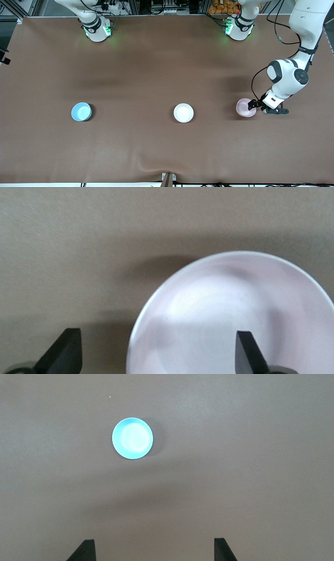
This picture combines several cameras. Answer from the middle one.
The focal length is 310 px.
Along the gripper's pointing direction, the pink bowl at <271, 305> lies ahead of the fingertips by 42 mm.
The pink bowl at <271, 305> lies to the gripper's right.
